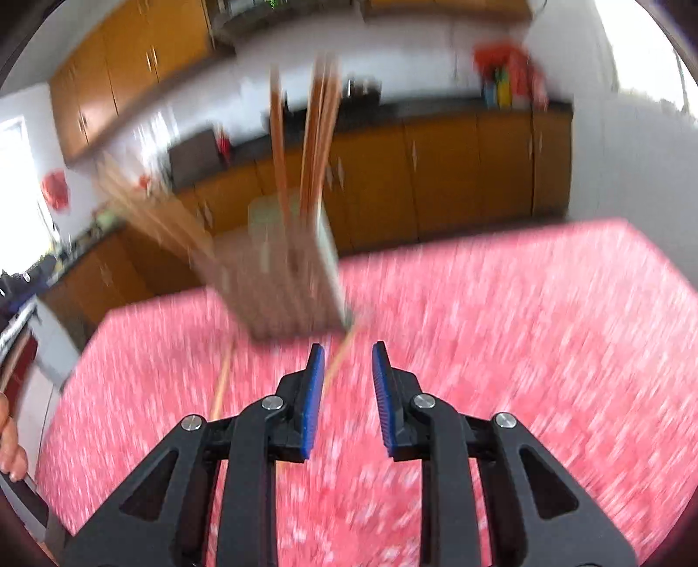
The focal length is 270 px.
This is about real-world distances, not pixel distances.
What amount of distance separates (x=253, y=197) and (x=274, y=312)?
1.205m

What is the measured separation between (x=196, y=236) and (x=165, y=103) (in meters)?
2.108

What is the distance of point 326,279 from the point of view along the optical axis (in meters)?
0.256

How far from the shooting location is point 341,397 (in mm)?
233

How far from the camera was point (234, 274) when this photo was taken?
0.244 meters

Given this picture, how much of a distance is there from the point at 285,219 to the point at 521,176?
5.312 feet

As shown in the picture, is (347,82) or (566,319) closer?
(566,319)

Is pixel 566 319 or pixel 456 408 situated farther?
pixel 566 319

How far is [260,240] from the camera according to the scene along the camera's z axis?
221 mm

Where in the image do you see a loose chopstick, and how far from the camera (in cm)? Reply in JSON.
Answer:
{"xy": [340, 353], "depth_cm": 27.6}

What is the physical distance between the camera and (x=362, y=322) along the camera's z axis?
0.997 ft

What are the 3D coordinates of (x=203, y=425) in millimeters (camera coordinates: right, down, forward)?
(-44, 43, 65)

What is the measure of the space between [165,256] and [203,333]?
4.930 ft

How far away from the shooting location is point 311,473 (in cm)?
17.7

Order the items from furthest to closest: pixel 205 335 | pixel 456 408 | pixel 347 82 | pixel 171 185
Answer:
1. pixel 171 185
2. pixel 347 82
3. pixel 205 335
4. pixel 456 408

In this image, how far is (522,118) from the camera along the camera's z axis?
1.051 meters

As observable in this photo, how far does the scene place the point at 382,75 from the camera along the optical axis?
1381 millimetres

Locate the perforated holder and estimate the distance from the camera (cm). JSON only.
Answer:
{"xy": [288, 284], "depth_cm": 25.7}

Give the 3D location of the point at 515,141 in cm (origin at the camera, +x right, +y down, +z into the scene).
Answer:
(93.5, -79.6, 114.1)
